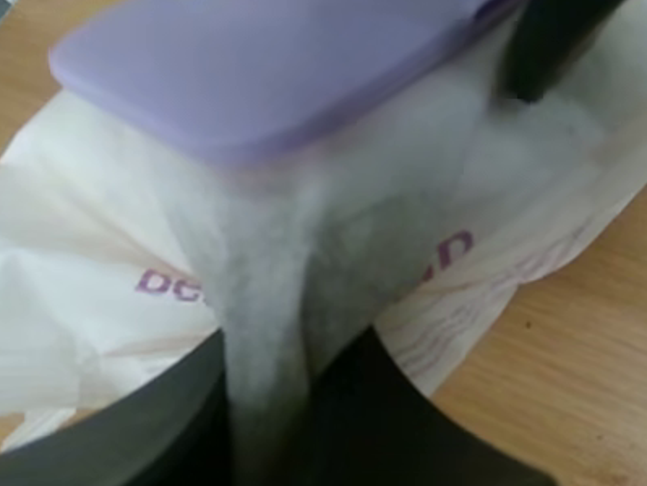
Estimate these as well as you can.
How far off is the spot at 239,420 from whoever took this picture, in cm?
Around 9.7 cm.
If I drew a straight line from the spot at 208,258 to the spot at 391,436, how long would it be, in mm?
The distance is about 46 mm.
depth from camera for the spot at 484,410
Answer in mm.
Maybe 166 mm.
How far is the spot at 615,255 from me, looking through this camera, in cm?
I'd say 16.6 cm.
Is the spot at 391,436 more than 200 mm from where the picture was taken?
nope
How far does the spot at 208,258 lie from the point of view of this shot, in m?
The depth is 0.105 m.
